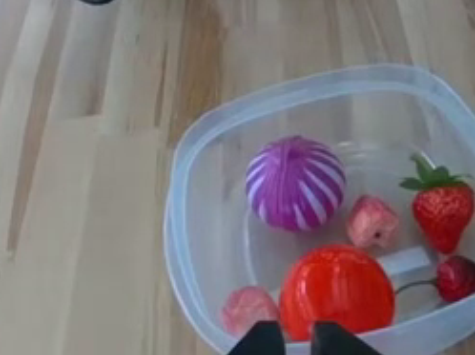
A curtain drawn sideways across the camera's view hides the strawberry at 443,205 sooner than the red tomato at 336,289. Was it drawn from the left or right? right
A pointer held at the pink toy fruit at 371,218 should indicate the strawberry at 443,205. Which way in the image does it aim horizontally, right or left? right
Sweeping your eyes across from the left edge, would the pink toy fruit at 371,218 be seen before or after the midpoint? after
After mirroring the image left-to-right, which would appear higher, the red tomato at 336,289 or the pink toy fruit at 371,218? the pink toy fruit
